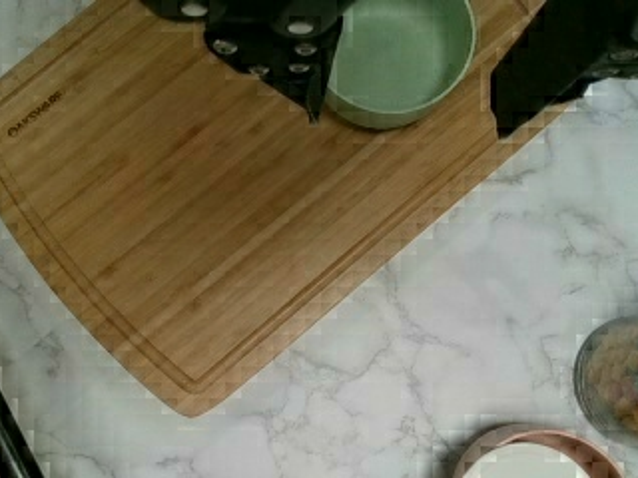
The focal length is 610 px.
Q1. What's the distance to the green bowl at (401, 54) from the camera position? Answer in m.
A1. 0.458 metres

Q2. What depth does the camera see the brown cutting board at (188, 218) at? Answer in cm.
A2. 45.0 centimetres

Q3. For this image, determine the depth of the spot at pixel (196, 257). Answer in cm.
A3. 44.7 centimetres

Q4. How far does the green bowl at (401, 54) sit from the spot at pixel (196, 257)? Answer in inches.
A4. 8.4 inches

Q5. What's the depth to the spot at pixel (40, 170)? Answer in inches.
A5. 17.9 inches

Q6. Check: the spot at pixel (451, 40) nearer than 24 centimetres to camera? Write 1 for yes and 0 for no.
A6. 0

